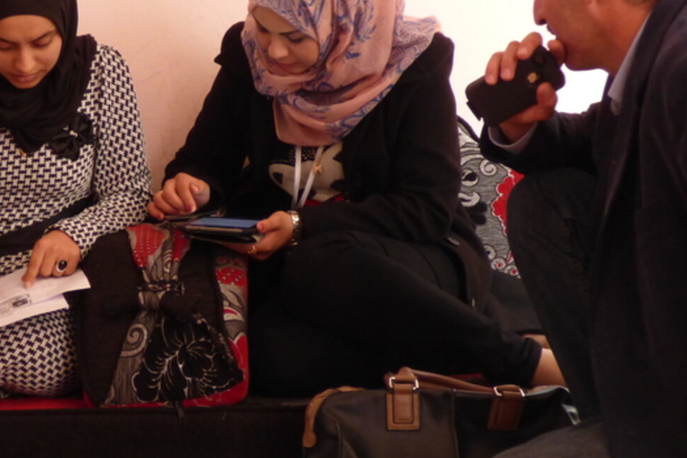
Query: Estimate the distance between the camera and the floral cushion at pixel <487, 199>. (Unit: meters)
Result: 3.01m
